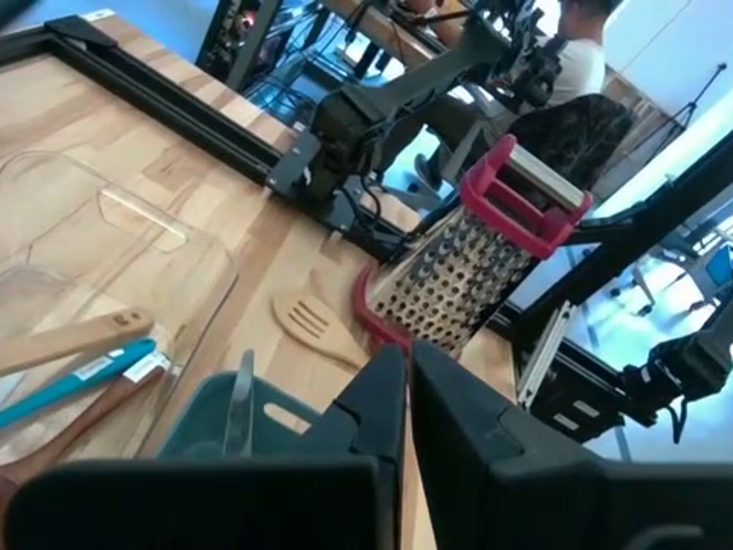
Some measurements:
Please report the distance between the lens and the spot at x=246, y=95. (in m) approximately 2.17 m
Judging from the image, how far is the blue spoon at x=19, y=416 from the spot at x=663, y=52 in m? approximately 4.98 m
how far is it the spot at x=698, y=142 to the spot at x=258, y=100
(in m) approximately 3.84 m
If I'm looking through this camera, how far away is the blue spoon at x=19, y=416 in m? approximately 0.32 m
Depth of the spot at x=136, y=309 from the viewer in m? approximately 0.42 m
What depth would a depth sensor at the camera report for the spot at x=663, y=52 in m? approximately 4.06 m
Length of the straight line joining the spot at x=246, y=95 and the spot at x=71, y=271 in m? approximately 1.94 m
